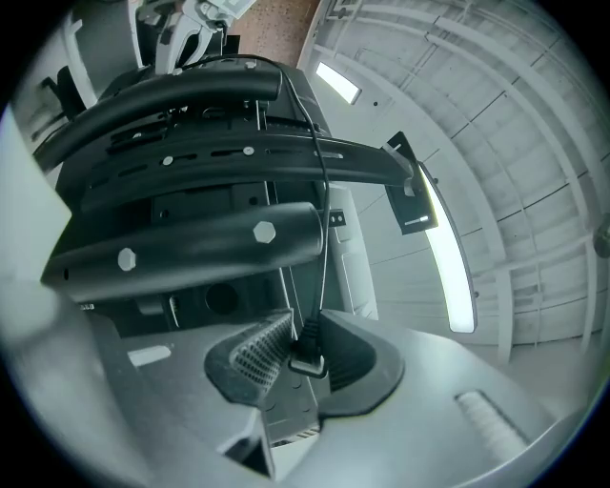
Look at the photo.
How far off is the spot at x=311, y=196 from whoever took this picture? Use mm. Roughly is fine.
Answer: 268mm
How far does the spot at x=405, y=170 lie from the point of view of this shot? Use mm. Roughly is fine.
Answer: 228mm
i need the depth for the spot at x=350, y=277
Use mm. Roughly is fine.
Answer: 284mm
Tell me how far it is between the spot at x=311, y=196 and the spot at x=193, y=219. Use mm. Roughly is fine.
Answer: 217mm
